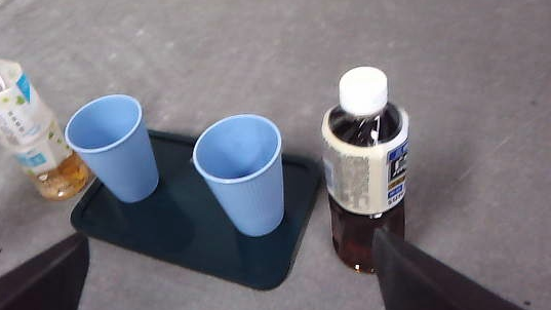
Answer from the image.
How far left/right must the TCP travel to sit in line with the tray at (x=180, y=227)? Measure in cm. Close to 5.5 centimetres to the left.
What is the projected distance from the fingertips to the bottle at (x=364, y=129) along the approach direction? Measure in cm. 18.9 centimetres forward.
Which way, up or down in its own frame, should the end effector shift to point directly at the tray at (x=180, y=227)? In gripper coordinates, pointing straight at the tray at (x=180, y=227) requires the gripper to move down.
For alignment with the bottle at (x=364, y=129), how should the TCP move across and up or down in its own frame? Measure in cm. It's 9.0 centimetres to the right and 3.9 centimetres down in the gripper's frame.
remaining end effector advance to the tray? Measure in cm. It's 32.4 centimetres.
